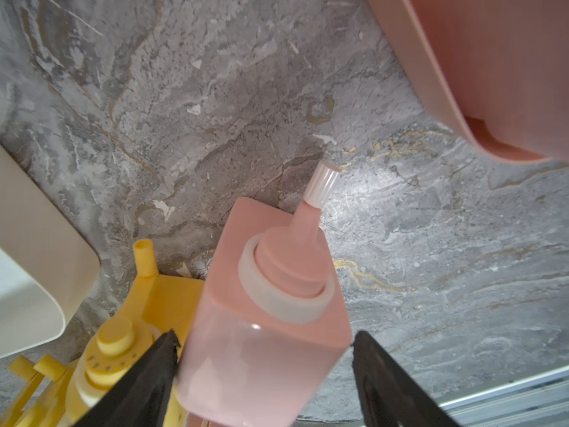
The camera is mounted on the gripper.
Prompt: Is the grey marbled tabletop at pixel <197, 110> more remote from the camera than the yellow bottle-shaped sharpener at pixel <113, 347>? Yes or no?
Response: Yes

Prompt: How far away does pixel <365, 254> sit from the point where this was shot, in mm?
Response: 158mm

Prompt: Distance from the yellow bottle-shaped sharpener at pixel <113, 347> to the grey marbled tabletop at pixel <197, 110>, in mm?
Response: 108mm

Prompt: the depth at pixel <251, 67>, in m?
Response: 0.112m

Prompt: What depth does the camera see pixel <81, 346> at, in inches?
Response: 8.1in

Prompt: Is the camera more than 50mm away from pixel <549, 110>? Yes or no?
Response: Yes

